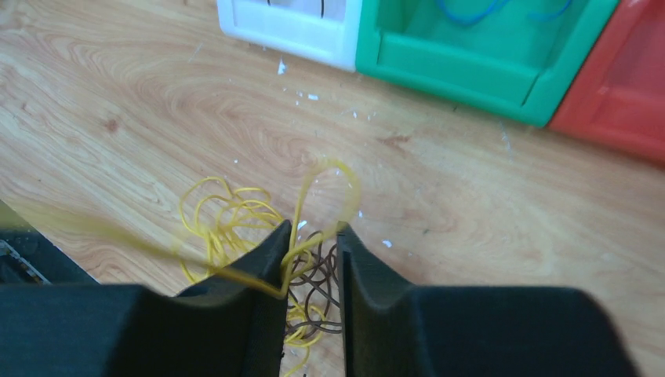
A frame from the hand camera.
**Question:** A person stands in front of the camera, facing it. Which of their hands, left or right, is nearer to the red bin at column 610, row 113?
**Answer:** left

**Question:** Where would the red bin at column 610, row 113 land, bottom or top, once the image is given a quarter-turn clockwise?
**Answer:** bottom

